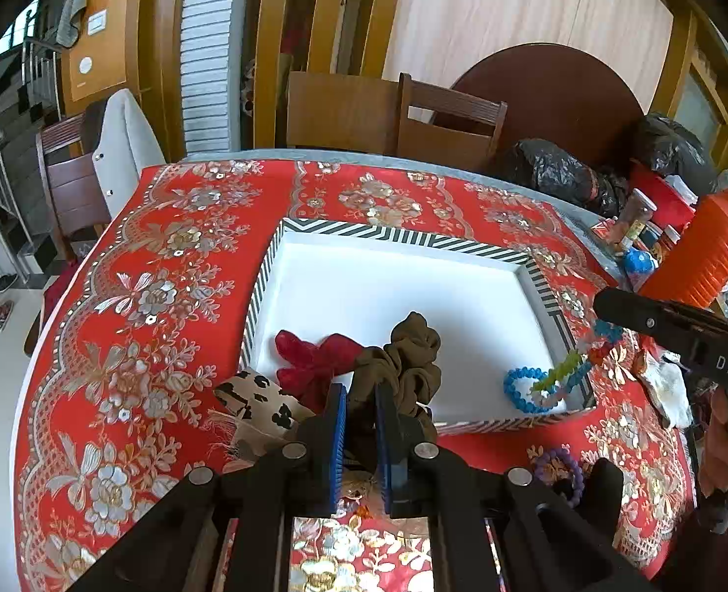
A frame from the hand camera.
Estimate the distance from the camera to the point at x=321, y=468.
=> about 2.9 inches
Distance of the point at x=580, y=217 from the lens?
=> about 25.6 inches
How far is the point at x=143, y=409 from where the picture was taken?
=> about 7.6 inches
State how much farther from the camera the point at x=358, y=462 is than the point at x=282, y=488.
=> about 2.0 inches
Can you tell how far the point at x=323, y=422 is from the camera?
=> about 3.7 inches
